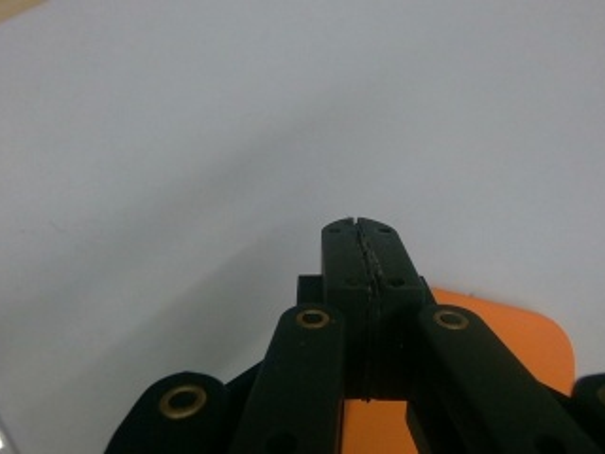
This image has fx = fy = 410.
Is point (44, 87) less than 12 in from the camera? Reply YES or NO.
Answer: YES
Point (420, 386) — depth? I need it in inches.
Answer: I'd estimate 2.9 in.
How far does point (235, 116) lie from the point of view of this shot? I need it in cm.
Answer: Somewhere near 19.0 cm.
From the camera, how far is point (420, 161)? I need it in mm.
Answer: Approximately 181 mm.
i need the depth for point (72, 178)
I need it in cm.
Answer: 17.8 cm, roughly.
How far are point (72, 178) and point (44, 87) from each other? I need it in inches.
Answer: Looks like 2.1 in.
